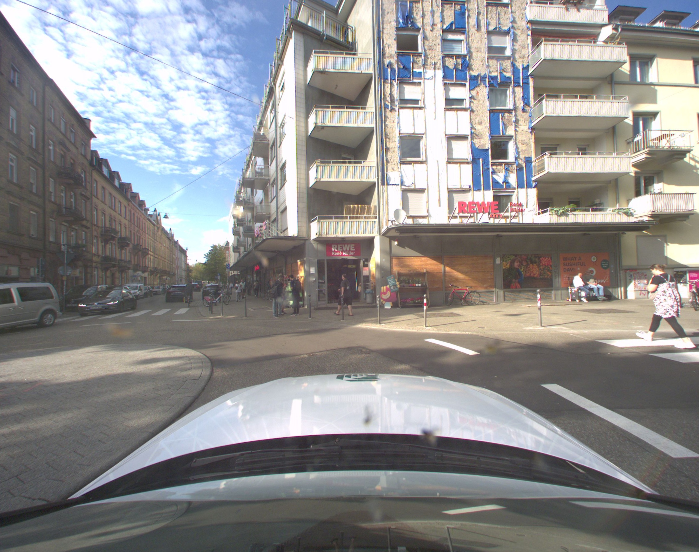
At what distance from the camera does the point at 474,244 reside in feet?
43.3

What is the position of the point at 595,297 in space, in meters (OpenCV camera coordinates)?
(11.92, 1.14, 12.96)

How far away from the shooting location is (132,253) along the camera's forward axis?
1769 inches

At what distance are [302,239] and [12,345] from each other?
997 centimetres

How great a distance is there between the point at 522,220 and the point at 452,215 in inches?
149

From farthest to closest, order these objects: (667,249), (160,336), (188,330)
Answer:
(667,249), (188,330), (160,336)

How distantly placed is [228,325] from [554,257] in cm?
1557

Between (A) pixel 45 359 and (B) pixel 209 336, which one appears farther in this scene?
(B) pixel 209 336

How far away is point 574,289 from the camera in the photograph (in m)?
13.1

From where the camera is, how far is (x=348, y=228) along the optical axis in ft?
42.7

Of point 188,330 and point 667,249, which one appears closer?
point 188,330

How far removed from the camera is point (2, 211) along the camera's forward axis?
1712cm

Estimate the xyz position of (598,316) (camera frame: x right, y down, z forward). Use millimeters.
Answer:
(8295, 1396, 8903)

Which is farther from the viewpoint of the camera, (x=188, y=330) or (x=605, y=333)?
(x=188, y=330)

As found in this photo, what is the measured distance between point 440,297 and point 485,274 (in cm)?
262

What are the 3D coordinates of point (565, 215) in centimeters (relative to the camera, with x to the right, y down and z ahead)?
(1023, -280, 1265)

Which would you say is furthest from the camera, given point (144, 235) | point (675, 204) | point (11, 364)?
point (144, 235)

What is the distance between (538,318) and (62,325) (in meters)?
18.1

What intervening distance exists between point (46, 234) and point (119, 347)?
25655 mm

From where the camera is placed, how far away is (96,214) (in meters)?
31.6

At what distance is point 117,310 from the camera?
15.1m

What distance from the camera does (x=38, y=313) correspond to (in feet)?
33.1

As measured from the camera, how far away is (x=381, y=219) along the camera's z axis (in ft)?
42.4
